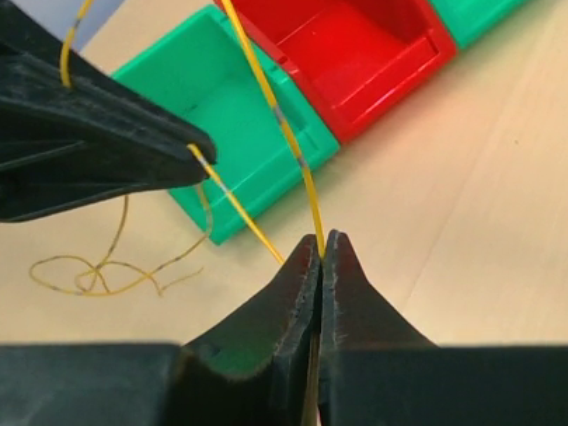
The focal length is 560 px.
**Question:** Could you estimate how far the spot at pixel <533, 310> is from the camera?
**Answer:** 0.332 metres.

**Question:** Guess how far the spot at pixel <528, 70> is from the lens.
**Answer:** 0.412 metres.

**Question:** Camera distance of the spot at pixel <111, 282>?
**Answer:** 0.478 metres.

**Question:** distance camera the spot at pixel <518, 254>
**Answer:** 0.351 metres.

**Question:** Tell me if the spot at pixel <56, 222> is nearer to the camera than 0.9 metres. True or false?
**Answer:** True.

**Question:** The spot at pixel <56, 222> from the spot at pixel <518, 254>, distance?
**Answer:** 0.410 metres.

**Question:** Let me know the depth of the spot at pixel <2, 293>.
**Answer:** 0.525 metres.

